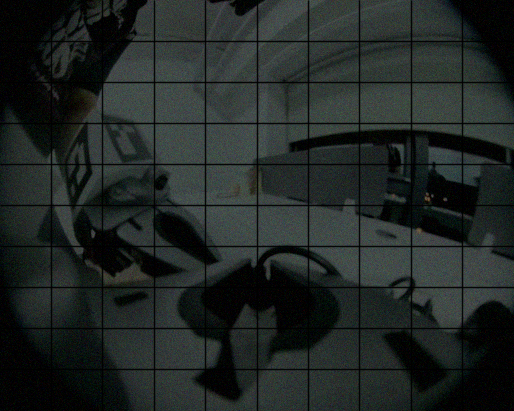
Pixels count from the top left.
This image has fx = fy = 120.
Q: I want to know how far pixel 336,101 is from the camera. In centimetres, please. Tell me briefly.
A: Roughly 56.1 cm from the viewpoint.
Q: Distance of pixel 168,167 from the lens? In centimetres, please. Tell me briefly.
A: Pixel 168,167 sits about 111.9 cm away.
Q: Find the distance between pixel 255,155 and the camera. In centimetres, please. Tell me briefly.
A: It's about 100.1 cm away.
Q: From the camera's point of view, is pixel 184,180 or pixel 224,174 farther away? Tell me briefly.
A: Pixel 224,174.
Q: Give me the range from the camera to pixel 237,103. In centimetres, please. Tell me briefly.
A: Close to 118.6 cm.
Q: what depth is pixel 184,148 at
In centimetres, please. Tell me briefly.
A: About 116.8 cm from the camera.
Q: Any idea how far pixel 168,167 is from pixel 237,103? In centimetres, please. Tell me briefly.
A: Around 109.0 cm.
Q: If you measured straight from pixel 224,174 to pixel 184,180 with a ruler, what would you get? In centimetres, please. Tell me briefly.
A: ~49.4 cm
